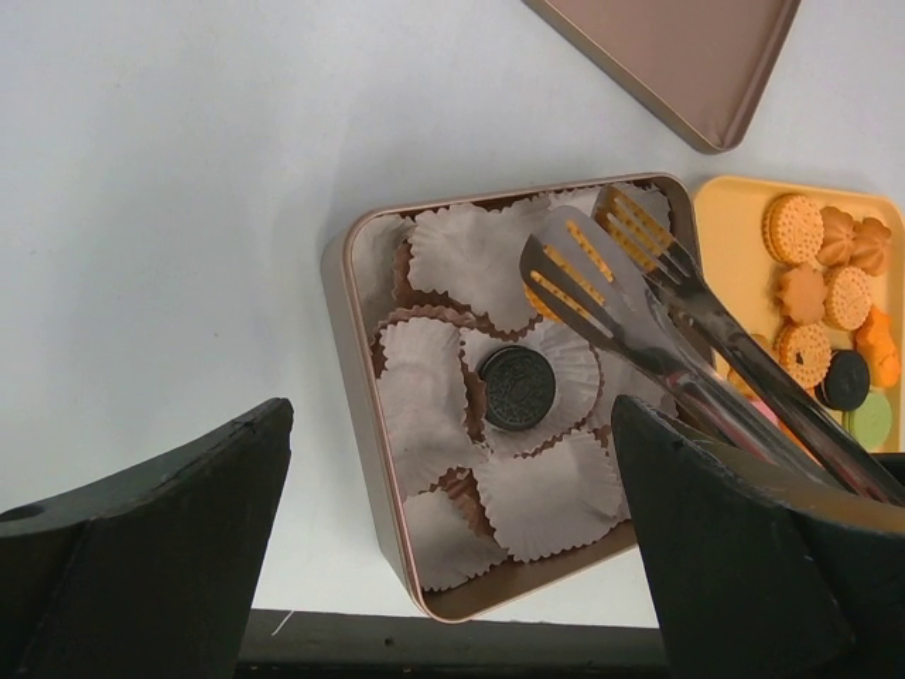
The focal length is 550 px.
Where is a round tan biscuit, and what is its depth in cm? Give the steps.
Position in the image: (846, 304)
Edge pixels: (848, 266), (848, 330)
Apparent size = 330 - 266 = 64 px
Physical size ≈ 4.6 cm
Depth = focal length * physical size / apparent size = 550 * 4.6 / 64 = 39.5 cm
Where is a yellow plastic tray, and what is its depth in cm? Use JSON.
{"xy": [730, 204], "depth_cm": 36.4}
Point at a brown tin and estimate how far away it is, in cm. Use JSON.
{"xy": [696, 60], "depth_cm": 34.9}
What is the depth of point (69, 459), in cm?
23.1
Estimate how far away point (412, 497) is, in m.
0.269
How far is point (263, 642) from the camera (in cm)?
27.4
